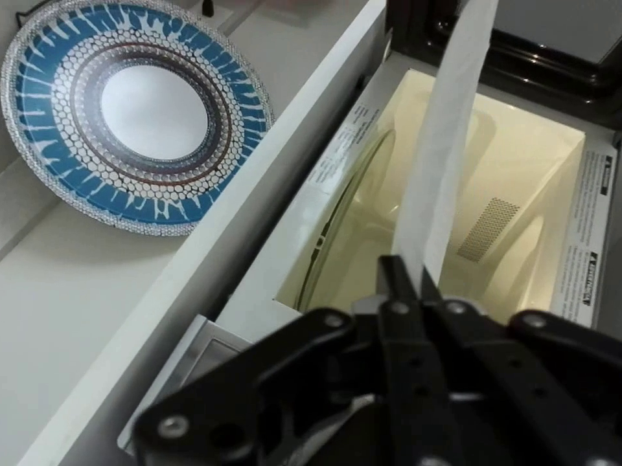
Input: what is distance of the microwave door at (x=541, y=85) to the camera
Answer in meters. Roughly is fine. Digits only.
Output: 0.47
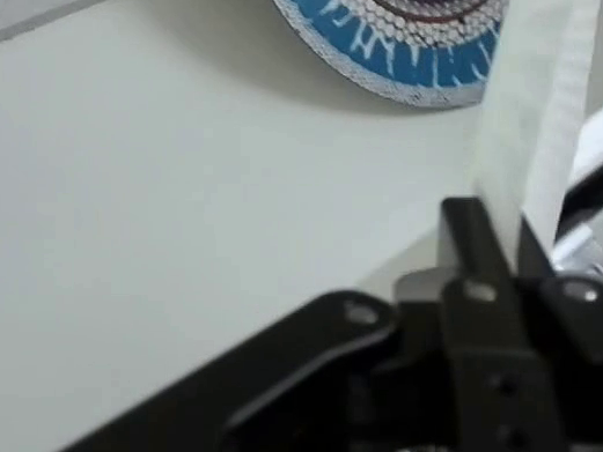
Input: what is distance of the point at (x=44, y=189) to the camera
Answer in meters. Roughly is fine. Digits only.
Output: 0.68
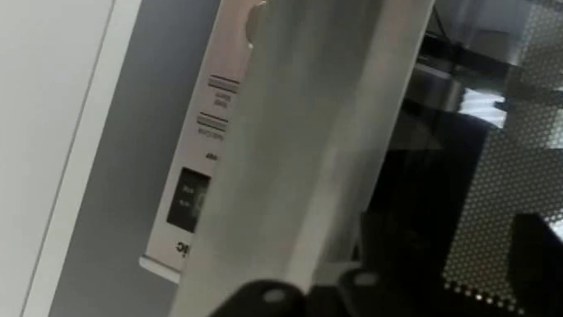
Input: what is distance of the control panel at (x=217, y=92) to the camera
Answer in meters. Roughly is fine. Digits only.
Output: 0.33
